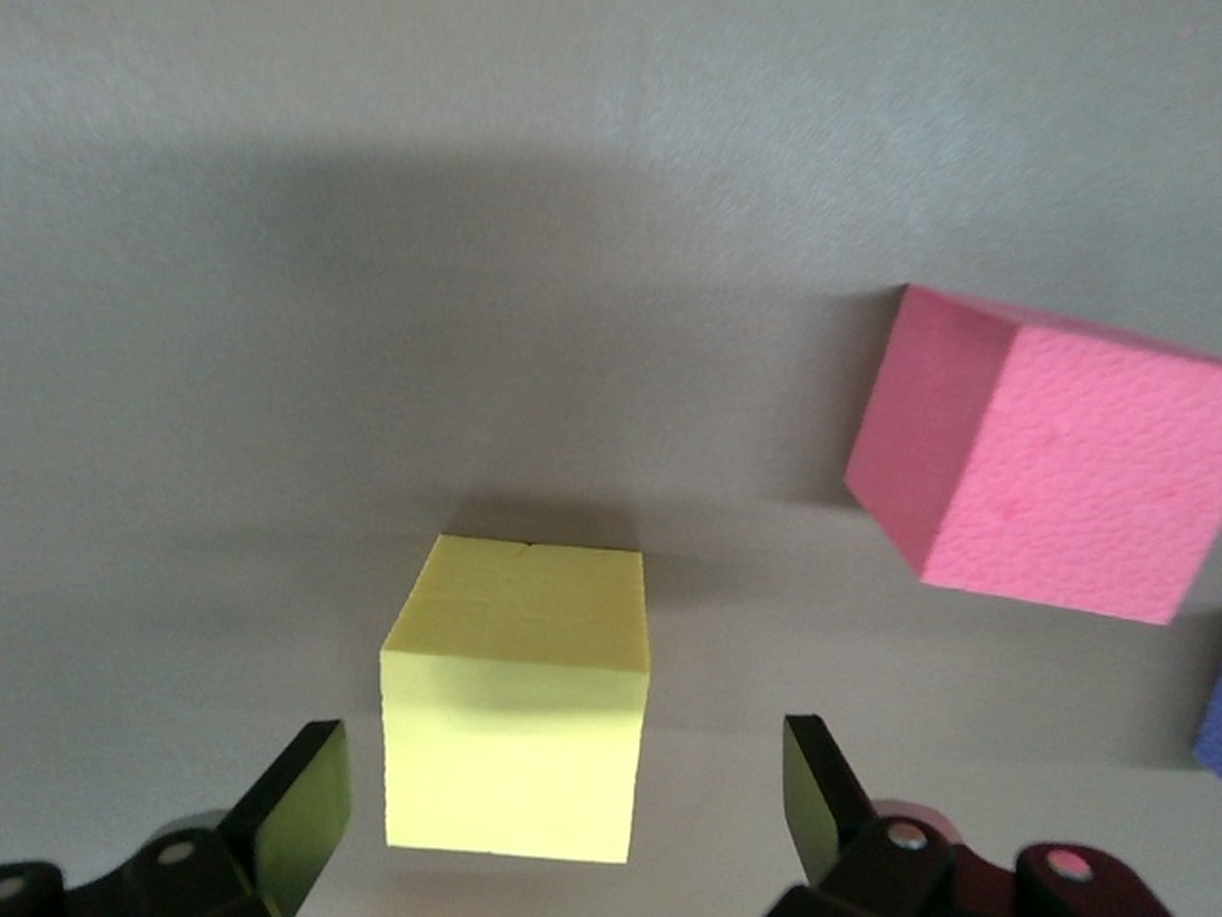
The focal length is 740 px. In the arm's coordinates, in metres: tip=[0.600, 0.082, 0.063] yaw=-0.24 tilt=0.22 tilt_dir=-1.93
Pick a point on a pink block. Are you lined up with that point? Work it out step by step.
Pink block: at (1039, 455)
Spot straight below the gripper: (569, 706)
Gap right in the image ≈ 0.099 m
Gap up in the image ≈ 0.060 m
Image right, in the arm's axes = (cos(yaw), sin(yaw)) = (cos(-0.24), sin(-0.24)) = (0.971, -0.238)
Image up, in the arm's axes = (-sin(yaw), cos(yaw)) = (0.238, 0.971)
Move = gap right * image right + gap up * image up = 0.099 * (0.971, -0.238) + 0.060 * (0.238, 0.971) = (0.110, 0.035) m
Goal = tip + move = (0.600, 0.082) + (0.110, 0.035) = (0.710, 0.117) m
Length of the move = sqrt(0.110^2 + 0.035^2) = 0.115 m
Lined up (within 0.02 m)? 0.115 >= 0.02, so no
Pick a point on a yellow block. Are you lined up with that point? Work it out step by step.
Yellow block: at (516, 698)
Spot straight below the gripper: (569, 706)
Gap right in the image ≈ -0.013 m
Gap up in the image ≈ 0.002 m
Image right, in the arm's axes = (cos(yaw), sin(yaw)) = (cos(-0.24), sin(-0.24)) = (0.971, -0.238)
Image up, in the arm's axes = (-sin(yaw), cos(yaw)) = (0.238, 0.971)
Move = gap right * image right + gap up * image up = -0.013 * (0.971, -0.238) + 0.002 * (0.238, 0.971) = (-0.012, 0.005) m
Goal = tip + move = (0.600, 0.082) + (-0.012, 0.005) = (0.588, 0.087) m
Length of the move = sqrt((-0.012)^2 + 0.005^2) = 0.013 m
Lined up (within 0.02 m)? 0.013 < 0.02, so yes
